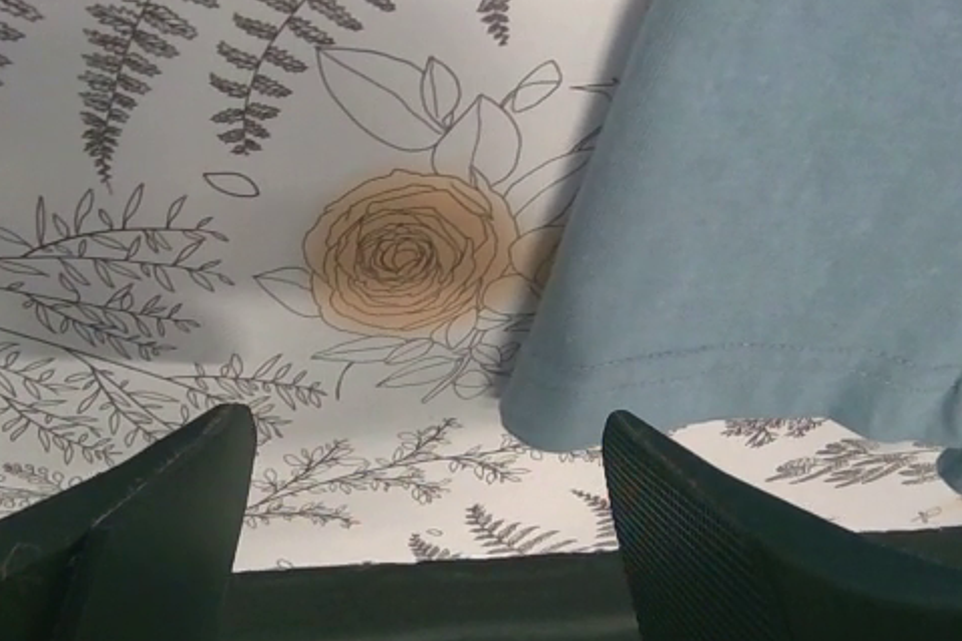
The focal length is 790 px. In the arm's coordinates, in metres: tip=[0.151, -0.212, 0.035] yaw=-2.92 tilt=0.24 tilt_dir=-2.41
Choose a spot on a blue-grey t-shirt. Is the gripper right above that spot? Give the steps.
Blue-grey t-shirt: pixel (830, 220)
Going straight down, the gripper lands at: (399, 340)
Offset right in the image ~ 0.089 m
Offset up in the image ~ 0.022 m
Image right, in the arm's axes = (cos(yaw), sin(yaw)) = (cos(-2.92), sin(-2.92)) = (-0.976, -0.220)
Image up, in the arm's axes = (-sin(yaw), cos(yaw)) = (0.220, -0.976)
Move = offset right * image right + offset up * image up = 0.089 * (-0.976, -0.220) + 0.022 * (0.220, -0.976) = (-0.082, -0.041) m
Target = tip + move = (0.151, -0.212) + (-0.082, -0.041) = (0.069, -0.253) m
Length of the move = sqrt((-0.082)**2 + (-0.041)**2) = 0.092 m
Lined up (within 0.02 m)? 0.092 >= 0.02, so no
